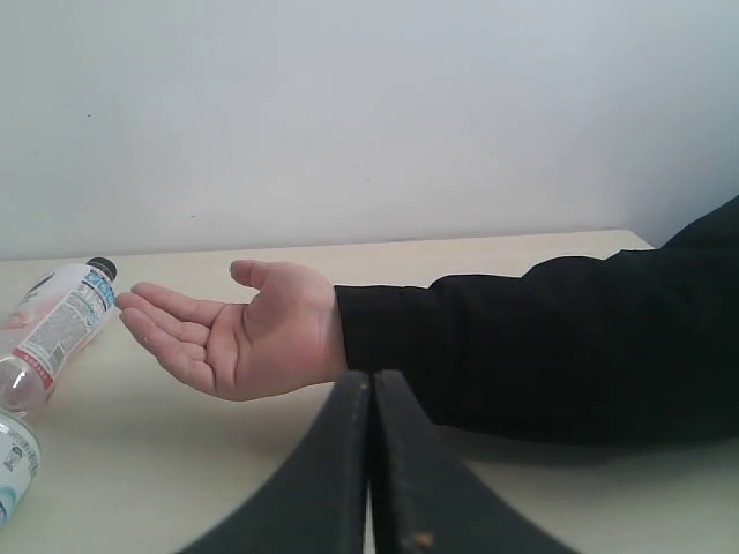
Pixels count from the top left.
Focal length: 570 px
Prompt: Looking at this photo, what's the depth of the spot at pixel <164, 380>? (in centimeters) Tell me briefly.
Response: The depth of the spot at pixel <164, 380> is 47.2 cm.

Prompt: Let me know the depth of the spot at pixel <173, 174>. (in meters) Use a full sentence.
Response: The camera sees the spot at pixel <173, 174> at a depth of 0.656 m.

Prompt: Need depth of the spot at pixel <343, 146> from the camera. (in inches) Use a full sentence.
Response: The z-distance from the camera to the spot at pixel <343, 146> is 25.9 in.

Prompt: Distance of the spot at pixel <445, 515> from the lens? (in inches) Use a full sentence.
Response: Along the camera's viewing axis, the spot at pixel <445, 515> is 2.7 in out.

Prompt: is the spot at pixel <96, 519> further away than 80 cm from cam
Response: No.

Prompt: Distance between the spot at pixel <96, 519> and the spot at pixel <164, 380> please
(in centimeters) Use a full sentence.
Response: The estimated distance from the spot at pixel <164, 380> to the spot at pixel <96, 519> is 13.5 cm.

